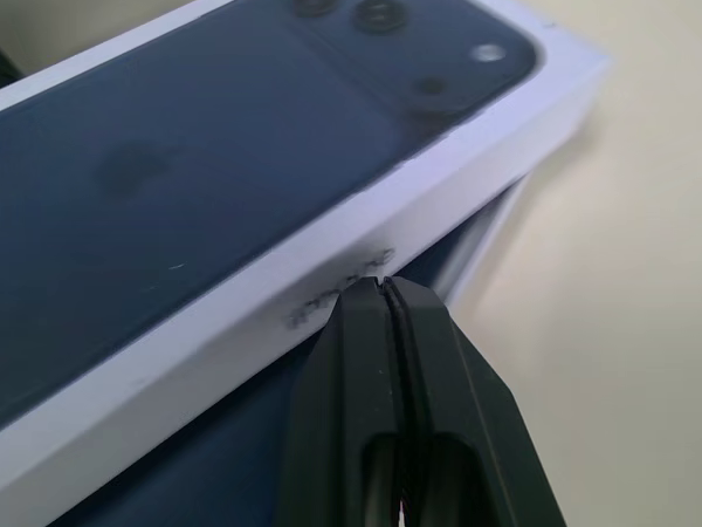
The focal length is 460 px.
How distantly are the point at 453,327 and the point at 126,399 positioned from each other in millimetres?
54

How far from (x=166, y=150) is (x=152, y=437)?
2.30 inches

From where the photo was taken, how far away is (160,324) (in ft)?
0.26

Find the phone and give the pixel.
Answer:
(240, 460)

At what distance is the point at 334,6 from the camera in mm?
117

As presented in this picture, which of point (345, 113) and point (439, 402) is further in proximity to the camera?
point (345, 113)

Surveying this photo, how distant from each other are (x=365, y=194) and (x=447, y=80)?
37 millimetres

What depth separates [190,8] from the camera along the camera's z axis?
4.75 inches

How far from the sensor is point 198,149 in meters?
0.10

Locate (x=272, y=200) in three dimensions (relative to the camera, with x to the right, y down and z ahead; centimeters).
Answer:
(-1.6, -1.2, 9.0)

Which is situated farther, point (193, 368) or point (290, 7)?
point (290, 7)

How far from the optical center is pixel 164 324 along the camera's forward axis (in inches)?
3.14

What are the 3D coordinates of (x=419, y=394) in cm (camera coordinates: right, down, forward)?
(0.9, 1.7, 6.2)

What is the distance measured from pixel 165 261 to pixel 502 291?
88 millimetres

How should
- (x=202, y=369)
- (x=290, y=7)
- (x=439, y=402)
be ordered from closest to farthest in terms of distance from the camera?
(x=439, y=402)
(x=202, y=369)
(x=290, y=7)

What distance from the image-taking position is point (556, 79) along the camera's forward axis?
10.6 cm

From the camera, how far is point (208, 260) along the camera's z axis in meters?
0.09

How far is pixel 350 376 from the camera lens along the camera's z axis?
0.208ft
